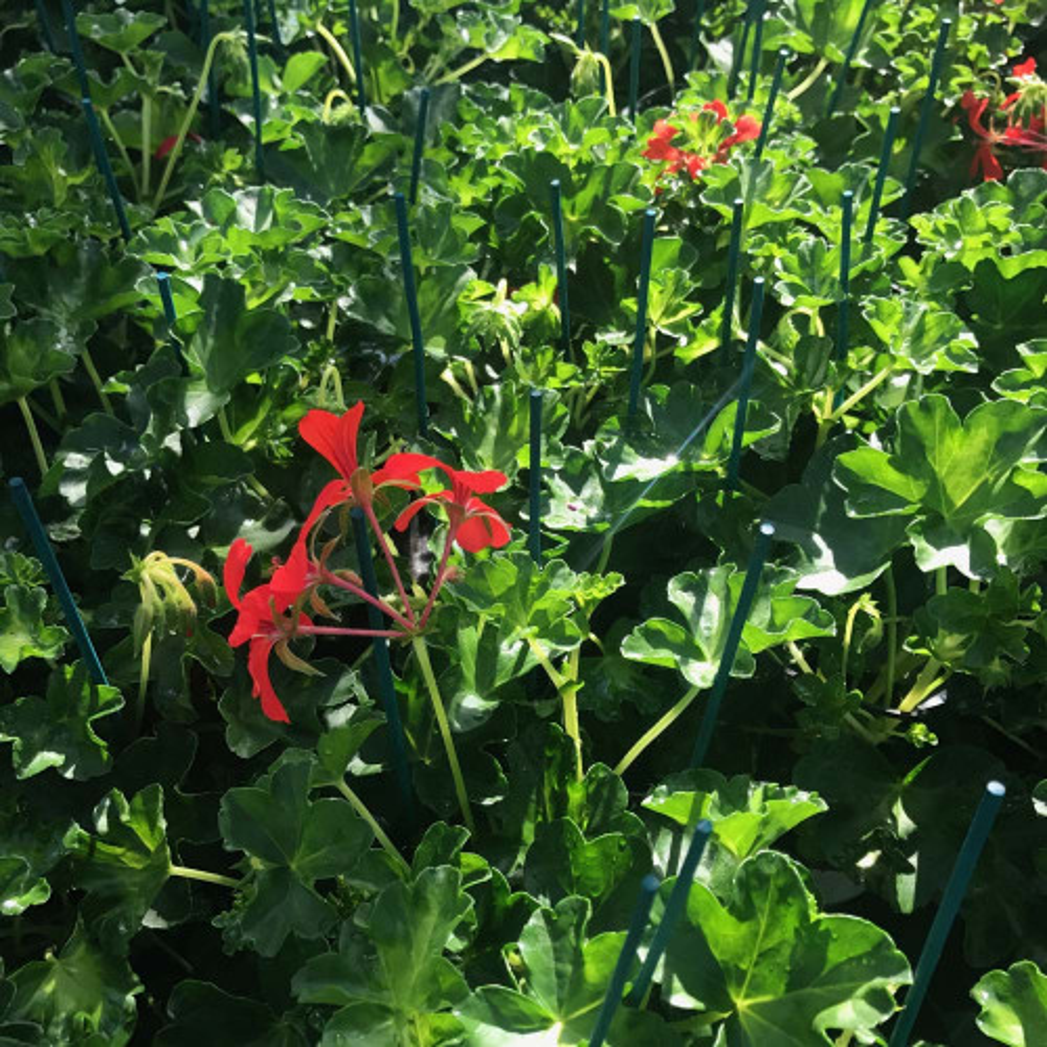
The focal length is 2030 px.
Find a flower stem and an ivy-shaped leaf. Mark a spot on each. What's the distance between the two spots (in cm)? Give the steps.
Flower stem: pixel (444, 729), depth ≈ 64.8 cm
Ivy-shaped leaf: pixel (287, 855), depth ≈ 63.2 cm
Gap in the image plane ≈ 6.1 cm
Depth gap = 64.8 - 63.2 = 1.6 cm
Straight-line distance = sqrt(gap in the image plane^2 + depth gap^2) = sqrt(6.1^2 + 1.6^2) = 6.3 cm
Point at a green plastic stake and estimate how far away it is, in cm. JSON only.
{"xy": [384, 666], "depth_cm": 62.4}
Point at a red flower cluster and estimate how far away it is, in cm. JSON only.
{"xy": [313, 572], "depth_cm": 63.2}
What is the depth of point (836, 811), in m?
0.67
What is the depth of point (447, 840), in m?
0.62
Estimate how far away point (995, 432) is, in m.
0.67
